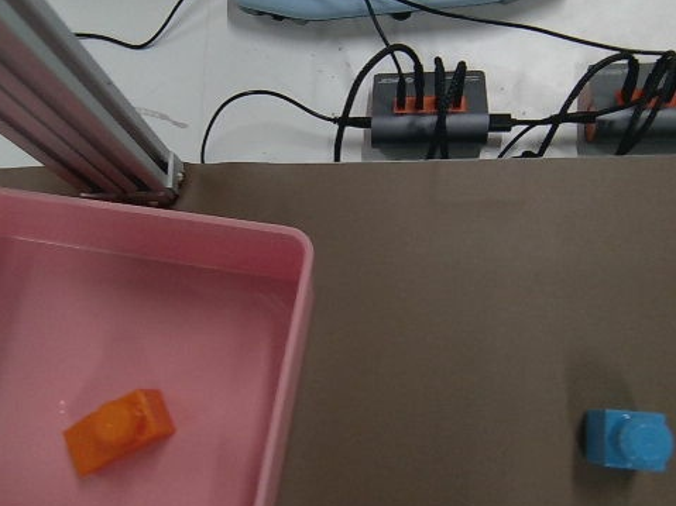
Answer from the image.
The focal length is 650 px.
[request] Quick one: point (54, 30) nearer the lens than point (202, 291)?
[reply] Yep.
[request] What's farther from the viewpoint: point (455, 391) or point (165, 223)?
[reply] point (455, 391)
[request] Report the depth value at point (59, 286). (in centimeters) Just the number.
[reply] 44.6
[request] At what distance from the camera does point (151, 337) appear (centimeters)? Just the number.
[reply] 43.3
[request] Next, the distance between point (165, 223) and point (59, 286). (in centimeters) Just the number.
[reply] 14.0
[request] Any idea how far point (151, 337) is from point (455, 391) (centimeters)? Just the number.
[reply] 20.3
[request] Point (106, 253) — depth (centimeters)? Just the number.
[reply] 44.9
